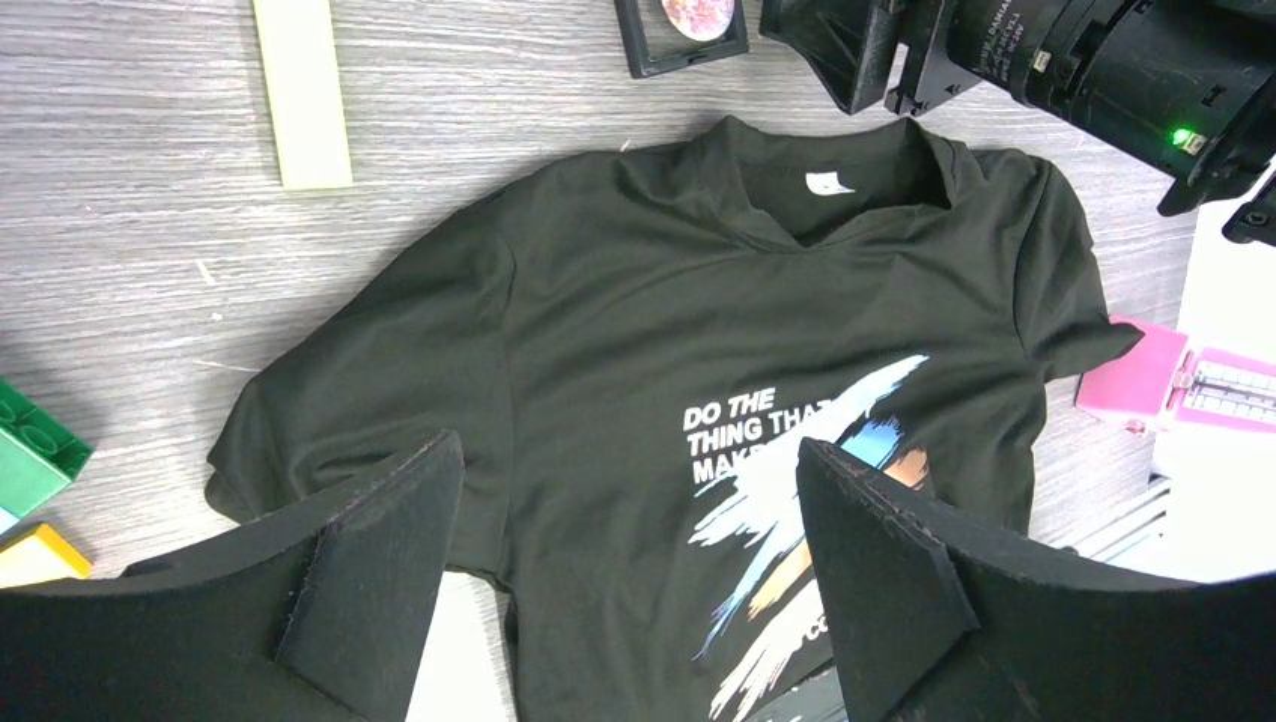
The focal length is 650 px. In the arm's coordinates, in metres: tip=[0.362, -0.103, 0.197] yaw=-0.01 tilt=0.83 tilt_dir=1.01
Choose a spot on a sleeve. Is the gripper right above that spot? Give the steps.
Sleeve: pixel (396, 375)
Going straight down, the gripper lands at: (450, 344)
Offset right in the image ≈ -0.024 m
Offset up in the image ≈ -0.010 m
Image right, in the arm's axes = (cos(yaw), sin(yaw)) = (cos(-0.01), sin(-0.01)) = (1.000, -0.010)
Image up, in the arm's axes = (-sin(yaw), cos(yaw)) = (0.010, 1.000)
Move = offset right × image right + offset up × image up = -0.024 × (1.000, -0.010) + (-0.010) × (0.010, 1.000) = (-0.024, -0.010) m
Target = tip + move = (0.362, -0.103) + (-0.024, -0.010) = (0.338, -0.113) m
Length of the move = √((-0.024)² + (-0.010)²) = 0.026 m
Lined up (within 0.02 m)? 0.026 ≥ 0.02, so no
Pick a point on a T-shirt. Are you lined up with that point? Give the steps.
T-shirt: pixel (715, 297)
Going straight down, the gripper lands at: (450, 344)
Offset right in the image ≈ 0.155 m
Offset up in the image ≈ 0.012 m
Image right, in the arm's axes = (cos(yaw), sin(yaw)) = (cos(-0.01), sin(-0.01)) = (1.000, -0.010)
Image up, in the arm's axes = (-sin(yaw), cos(yaw)) = (0.010, 1.000)
Move = offset right × image right + offset up × image up = 0.155 × (1.000, -0.010) + 0.012 × (0.010, 1.000) = (0.155, 0.010) m
Target = tip + move = (0.362, -0.103) + (0.155, 0.010) = (0.517, -0.093) m
Length of the move = √(0.155² + 0.010²) = 0.155 m
Lined up (within 0.02 m)? 0.155 ≥ 0.02, so no
